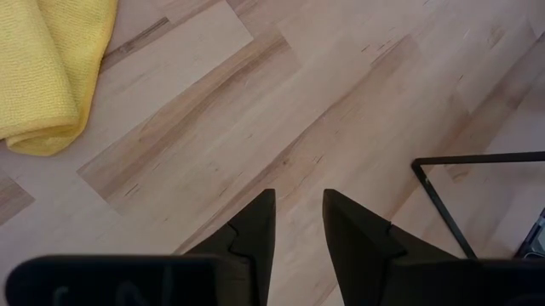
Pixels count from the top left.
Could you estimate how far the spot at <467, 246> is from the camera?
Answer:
347 mm.
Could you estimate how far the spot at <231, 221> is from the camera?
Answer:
76 mm.
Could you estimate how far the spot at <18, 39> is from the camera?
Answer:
171 mm.
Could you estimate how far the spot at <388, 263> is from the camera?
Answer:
57 mm.
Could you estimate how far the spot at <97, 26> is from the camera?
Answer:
197 mm.
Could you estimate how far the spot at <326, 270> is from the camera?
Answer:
275 mm.
